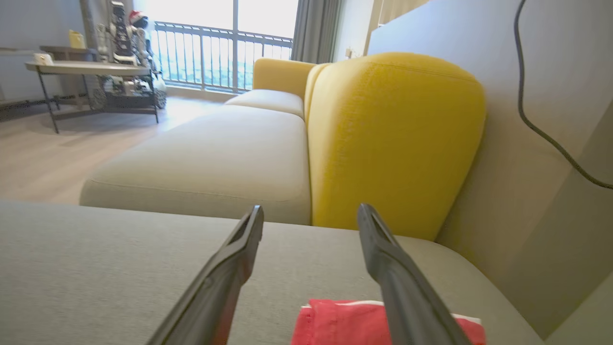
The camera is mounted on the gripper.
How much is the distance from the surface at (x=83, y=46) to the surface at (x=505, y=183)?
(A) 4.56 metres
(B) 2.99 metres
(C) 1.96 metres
B
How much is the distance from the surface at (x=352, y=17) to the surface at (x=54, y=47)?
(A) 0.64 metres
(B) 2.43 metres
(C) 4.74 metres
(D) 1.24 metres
B
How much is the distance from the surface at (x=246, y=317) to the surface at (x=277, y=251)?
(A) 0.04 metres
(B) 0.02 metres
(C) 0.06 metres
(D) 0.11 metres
D
